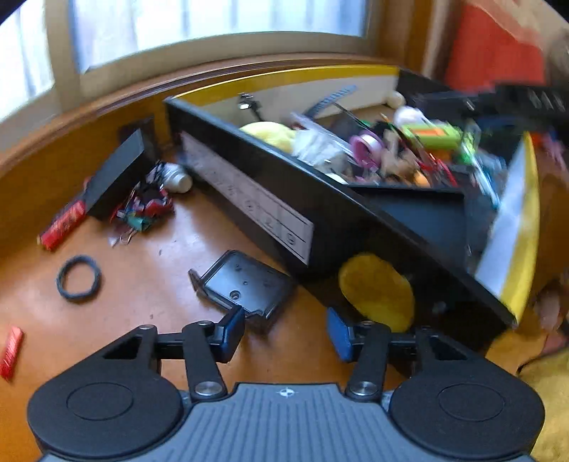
**How far apart, point to point, are the flat black plastic tray located at (245, 283) and pixel (263, 66)?**
338 millimeters.

**Find the depth of the flat black plastic tray located at (245, 283).**
183 millimeters.

**Which one is farther, camera-wise: pixel (263, 66) or pixel (476, 168)?**
Pixel (263, 66).

**Along the viewing direction, how far away is pixel (301, 35)?**
425 millimeters.

**Pixel (173, 195) — depth?**
248 millimeters.

**Find the distance between pixel (160, 52) and the camera.**
298 millimeters.

**Estimate the camera's range to pixel (391, 309).**
125 millimeters.

**Pixel (173, 195) from pixel (160, 52), distance?**
275 millimeters.

